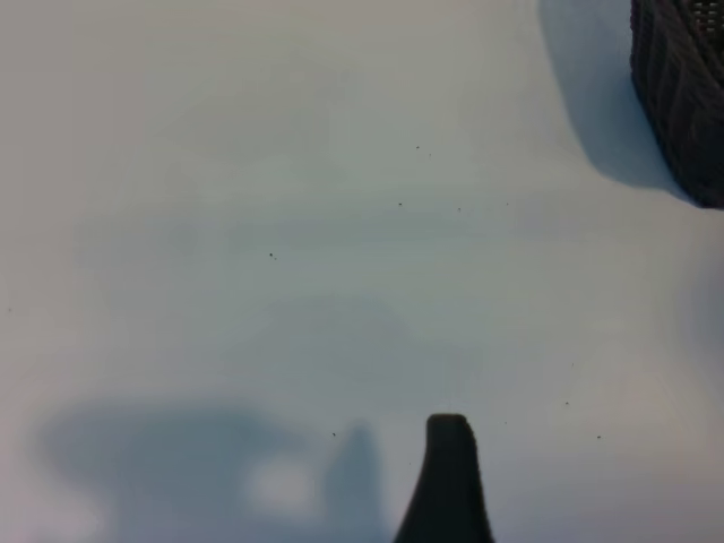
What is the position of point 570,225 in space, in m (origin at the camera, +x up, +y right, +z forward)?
(0.014, 0.090, 0.262)

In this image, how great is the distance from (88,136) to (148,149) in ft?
0.105

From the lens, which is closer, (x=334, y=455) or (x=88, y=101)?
(x=334, y=455)

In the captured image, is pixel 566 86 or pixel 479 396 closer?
pixel 479 396

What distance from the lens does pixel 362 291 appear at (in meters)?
0.243

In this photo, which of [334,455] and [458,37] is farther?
[458,37]

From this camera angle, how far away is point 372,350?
229 millimetres

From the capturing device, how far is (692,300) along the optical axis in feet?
0.793

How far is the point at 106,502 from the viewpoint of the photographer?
0.653 feet

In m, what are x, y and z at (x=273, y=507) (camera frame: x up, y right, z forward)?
(-0.085, -0.032, 0.199)

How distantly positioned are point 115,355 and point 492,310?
14.9 centimetres

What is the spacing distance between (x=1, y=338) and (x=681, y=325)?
0.268m

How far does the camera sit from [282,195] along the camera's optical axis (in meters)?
0.271

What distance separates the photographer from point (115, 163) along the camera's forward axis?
280 mm

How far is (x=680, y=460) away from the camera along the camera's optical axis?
8.17 inches

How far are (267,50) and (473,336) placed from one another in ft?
0.658

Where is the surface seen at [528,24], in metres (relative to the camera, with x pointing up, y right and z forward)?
(0.136, 0.093, 0.343)

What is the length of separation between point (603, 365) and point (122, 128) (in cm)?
24.7

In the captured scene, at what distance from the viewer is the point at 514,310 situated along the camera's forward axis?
0.239 meters

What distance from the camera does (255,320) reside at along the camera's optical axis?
235 mm

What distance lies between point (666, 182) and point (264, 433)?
0.213m
